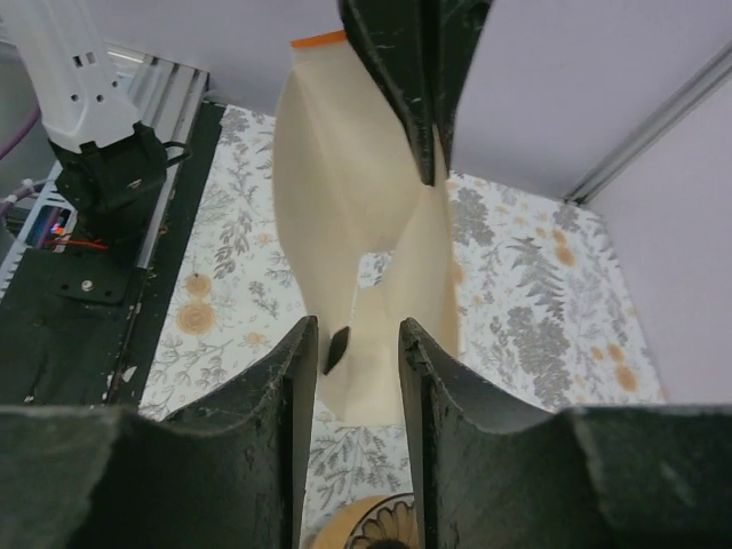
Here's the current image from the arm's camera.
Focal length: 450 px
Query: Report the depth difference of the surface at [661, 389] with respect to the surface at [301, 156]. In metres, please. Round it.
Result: 0.45
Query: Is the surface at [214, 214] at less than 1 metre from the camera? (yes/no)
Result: Yes.
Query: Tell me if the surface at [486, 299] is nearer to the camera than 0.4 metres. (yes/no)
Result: No.
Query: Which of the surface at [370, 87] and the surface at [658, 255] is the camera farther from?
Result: surface at [658, 255]
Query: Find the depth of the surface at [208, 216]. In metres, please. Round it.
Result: 0.56
